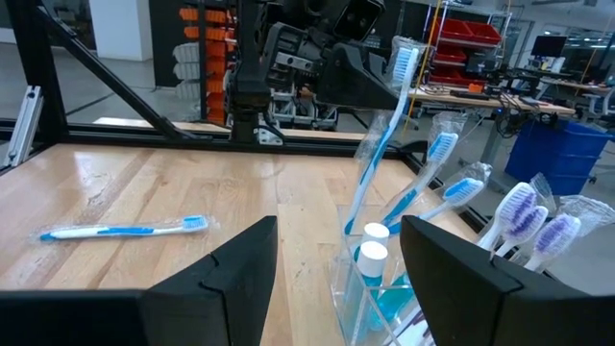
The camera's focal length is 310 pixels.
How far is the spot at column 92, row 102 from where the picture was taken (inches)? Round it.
~127 inches
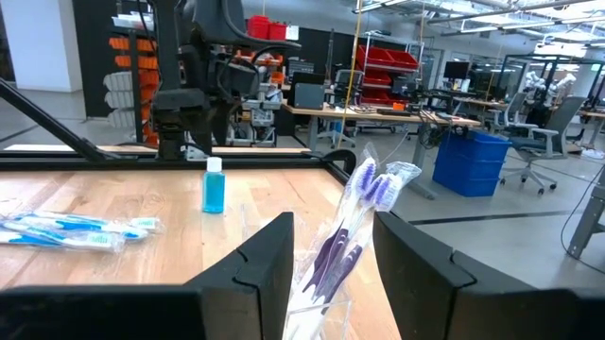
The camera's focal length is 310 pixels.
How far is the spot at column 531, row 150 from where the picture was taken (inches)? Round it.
~133 inches
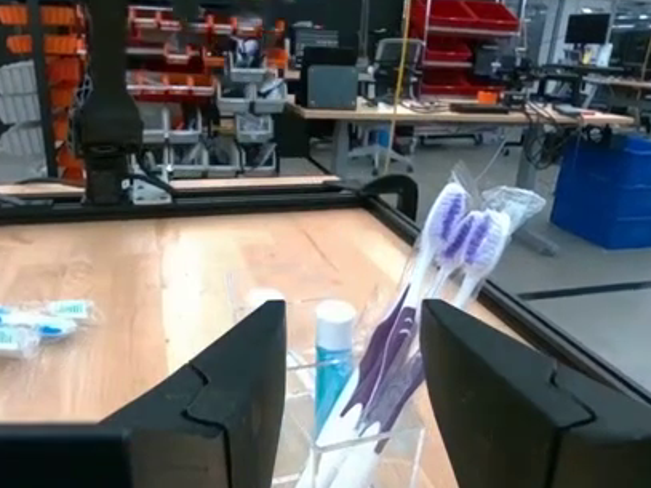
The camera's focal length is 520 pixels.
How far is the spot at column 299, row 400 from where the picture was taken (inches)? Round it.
~14 inches
